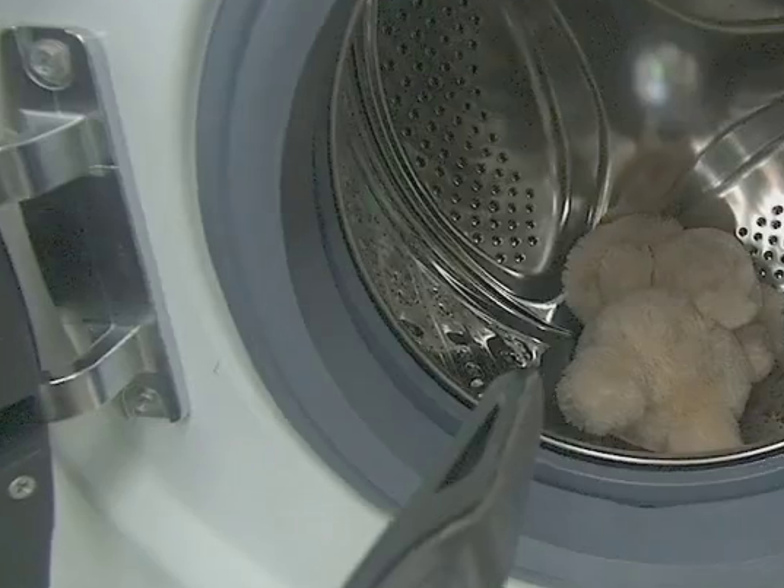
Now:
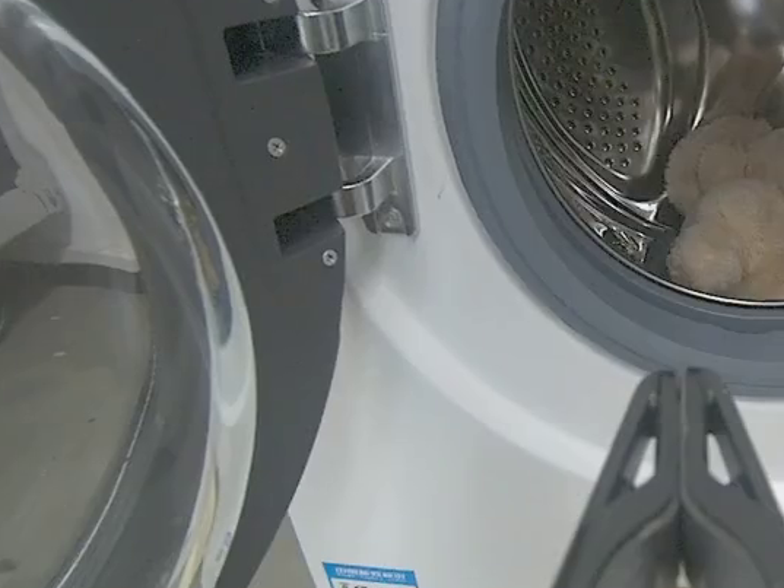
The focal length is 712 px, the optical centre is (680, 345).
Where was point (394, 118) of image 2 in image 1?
[138, 274]
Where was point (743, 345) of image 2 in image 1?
[638, 533]
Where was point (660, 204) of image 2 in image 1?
[558, 307]
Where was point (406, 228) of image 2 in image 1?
[169, 411]
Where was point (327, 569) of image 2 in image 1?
out of view
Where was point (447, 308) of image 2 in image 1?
[237, 506]
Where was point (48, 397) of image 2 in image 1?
out of view
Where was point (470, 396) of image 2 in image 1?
out of view
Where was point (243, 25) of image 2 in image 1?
out of view
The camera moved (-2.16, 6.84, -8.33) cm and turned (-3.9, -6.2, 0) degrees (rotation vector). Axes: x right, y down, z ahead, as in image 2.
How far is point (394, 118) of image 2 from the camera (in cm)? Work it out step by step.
Same point in image 1: (138, 274)
Lens distortion: small
Without the rotation = (138, 274) rotated by (3.9, 6.2, 0) degrees = (247, 231)
Disparity in x = 247 − 394 = -147 px
Pixels from centre = 247 − 680 = -433 px
Depth = (focal length × move right − pixels from centre × move ahead) / disparity = (712 × (-2.16) − (-433) × (-8.33)) / (-147) = (-1537.92 − 3606.89) / (-147) = -5144.81 / (-147) = 35.0 cm
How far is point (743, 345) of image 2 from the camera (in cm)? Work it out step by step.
Same point in image 1: (638, 533)
Lens distortion: small
Without the rotation = (638, 533) rotated by (3.9, 6.2, 0) degrees = (715, 482)
Disparity in y = 482 − 345 = 137 px
Pixels from centre = 482 − 345 = 137 px
Depth = (focal length × move down − pixels from centre × move ahead) / disparity = (712 × 6.84 − 137 × (-8.33)) / 137 = (4870.08 − (-1141.21)) / 137 = 6011.29 / 137 = 43.9 cm
